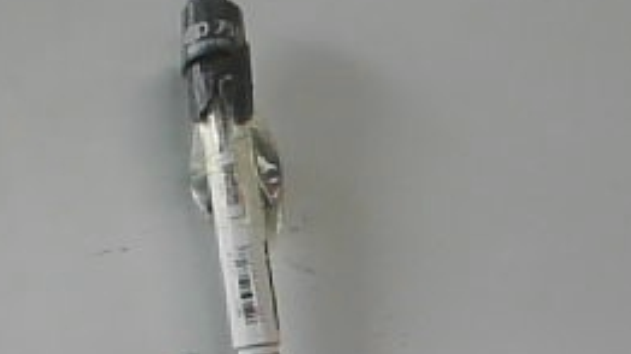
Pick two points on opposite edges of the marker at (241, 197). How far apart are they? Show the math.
Physical size ≈ 10.9 cm
Edges: (190, 0), (279, 343)
Size in the image = √((279 − 190)² + (343 − 0)²) = 354 px
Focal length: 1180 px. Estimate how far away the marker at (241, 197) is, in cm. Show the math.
Distance from the camera = focal length × physical size ÷ size in the image = 1180 × 10.9 ÷ 354 = 36.3 cm
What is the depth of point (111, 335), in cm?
36.9
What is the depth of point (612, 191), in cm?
37.3
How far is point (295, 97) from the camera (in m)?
0.39
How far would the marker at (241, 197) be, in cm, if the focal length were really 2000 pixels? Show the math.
Distance from the camera = focal length × physical size ÷ size in the image = 2000 × 10.9 ÷ 354 = 61.6 cm
